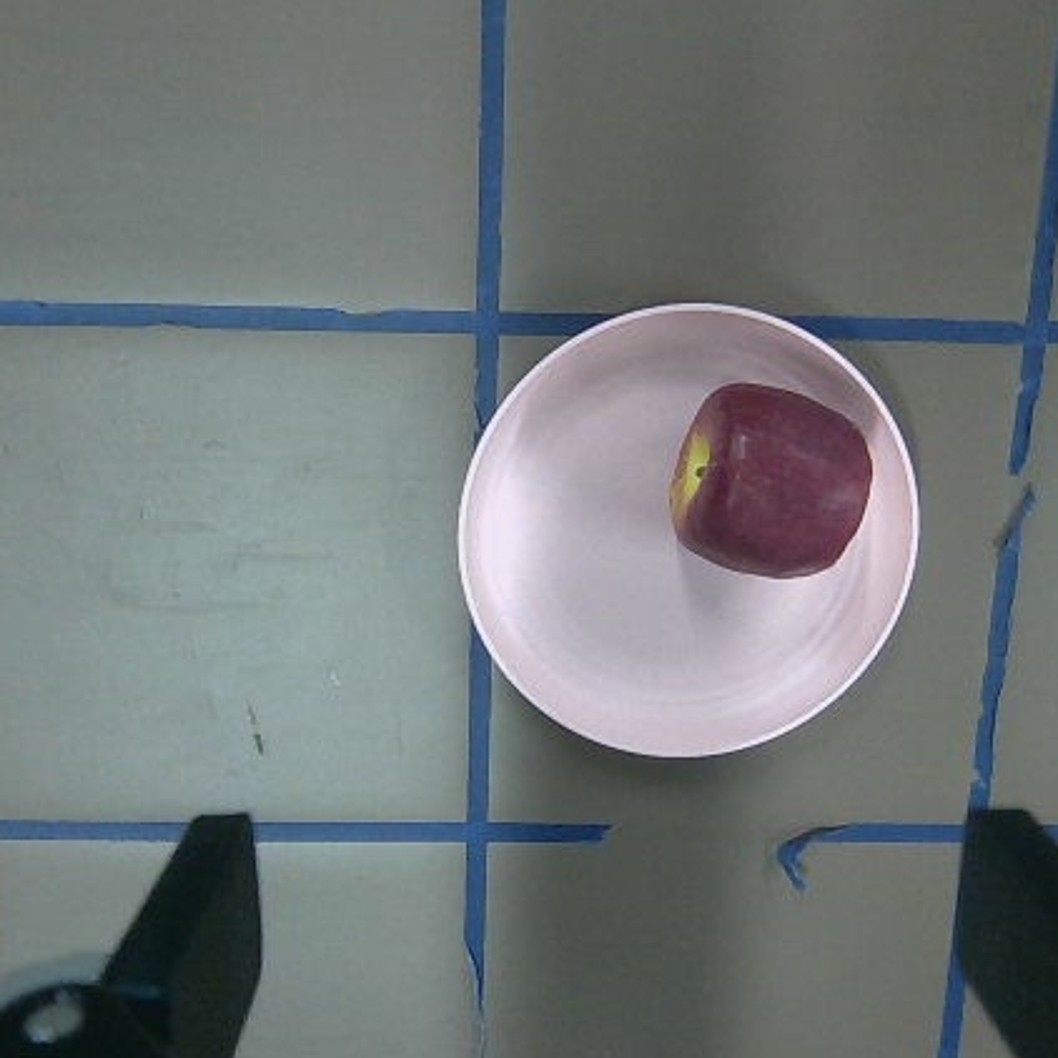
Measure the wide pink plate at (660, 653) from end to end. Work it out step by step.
Actual size ~ 19.5 cm
Endpoints: (460, 530), (916, 530)
Apparent size = 916 - 460 = 456 px
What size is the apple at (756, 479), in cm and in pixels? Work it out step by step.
Actual size ~ 7.9 cm
Endpoints: (677, 459), (867, 507)
Apparent size = sqrt((867 - 677)**2 + (507 - 459)**2) = 196 px
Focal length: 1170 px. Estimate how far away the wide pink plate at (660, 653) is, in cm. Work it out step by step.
Distance from the camera = focal length * actual size / apparent size = 1170 * 19.5 / 456 = 50.0 cm
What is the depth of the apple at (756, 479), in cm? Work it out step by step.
Distance from the camera = focal length * actual size / apparent size = 1170 * 7.9 / 196 = 47.2 cm
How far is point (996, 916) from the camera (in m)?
0.133
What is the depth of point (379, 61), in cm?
47.8
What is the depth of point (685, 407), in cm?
50.9
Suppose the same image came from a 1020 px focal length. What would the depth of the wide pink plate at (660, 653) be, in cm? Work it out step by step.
Distance from the camera = focal length * actual size / apparent size = 1020 * 19.5 / 456 = 43.6 cm
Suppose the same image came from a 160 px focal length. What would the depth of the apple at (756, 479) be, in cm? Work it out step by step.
Distance from the camera = focal length * actual size / apparent size = 160 * 7.9 / 196 = 6.4 cm
